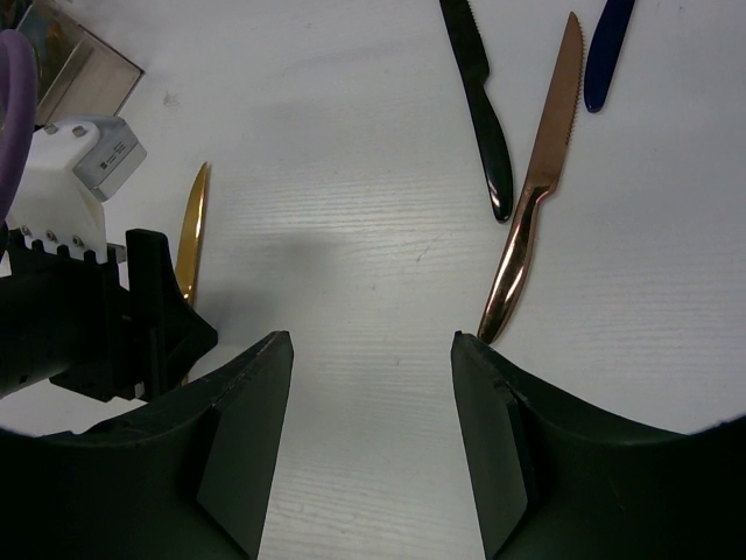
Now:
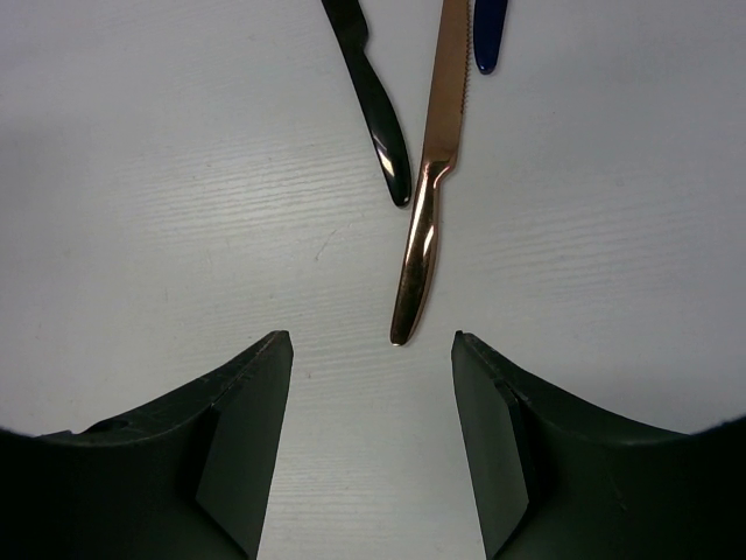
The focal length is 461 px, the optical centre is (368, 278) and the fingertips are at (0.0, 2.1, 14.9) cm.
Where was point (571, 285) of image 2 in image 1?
[659, 309]
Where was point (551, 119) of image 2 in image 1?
[653, 156]
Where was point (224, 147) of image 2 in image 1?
[350, 158]
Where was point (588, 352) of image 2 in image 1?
[671, 377]
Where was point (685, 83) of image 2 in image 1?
out of view
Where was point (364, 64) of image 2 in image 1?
[482, 97]
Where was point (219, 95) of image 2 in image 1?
[353, 115]
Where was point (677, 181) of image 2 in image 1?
out of view
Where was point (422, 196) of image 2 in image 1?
[521, 214]
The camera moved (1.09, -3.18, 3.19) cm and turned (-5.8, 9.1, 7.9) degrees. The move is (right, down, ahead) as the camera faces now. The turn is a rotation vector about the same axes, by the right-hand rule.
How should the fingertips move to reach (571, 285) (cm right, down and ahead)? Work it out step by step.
Same point in image 1: (659, 309)
Lens distortion: small
With the camera's turn undone = (659, 309) rotated by (5.8, -9.1, -7.9) degrees = (564, 229)
Parallax in y = 229 - 285 = -56 px
Pixels from centre = 229 - 278 = -49 px
Depth = (focal length * move down - pixels from centre * move ahead) / parallax = (461 * (-3.18) - (-49) * 3.19) / (-56) = (-1465.98 - (-156.31)) / (-56) = -1309.67 / (-56) = 23.4 cm
Right of the camera = (x - centre x) * depth / focal length = (571 - 368) * 23.4 / 461 = 10.3 cm
Down from the camera = (y - centre y) * depth / focal length = (285 - 278) * 23.4 / 461 = 0.4 cm
Offset = (right, down, depth) - fingertips = (10.3, 0.4, 23.4) - (0.0, 2.1, 14.9) = (10.3, -1.7, 8.5) cm
Between the fingers? no
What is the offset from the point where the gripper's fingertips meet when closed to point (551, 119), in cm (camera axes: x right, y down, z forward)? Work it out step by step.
Same point in image 1: (653, 156)
Lens distortion: small
With the camera's turn undone = (653, 156) rotated by (5.8, -9.1, -7.9) degrees = (547, 84)
Parallax in y = 84 - 119 = -35 px
Pixels from centre = 84 - 278 = -194 px
Depth = (focal length * move down - pixels from centre * move ahead) / parallax = (461 * (-3.18) - (-194) * 3.19) / (-35) = (-1465.98 - (-618.86)) / (-35) = -847.12 / (-35) = 24.2 cm
Right of the camera = (x - centre x) * depth / focal length = (551 - 368) * 24.2 / 461 = 9.6 cm
Down from the camera = (y - centre y) * depth / focal length = (119 - 278) * 24.2 / 461 = -8.3 cm
Offset = (right, down, depth) - fingertips = (9.6, -8.3, 24.2) - (0.0, 2.1, 14.9) = (9.6, -10.4, 9.3) cm
Between the fingers? no
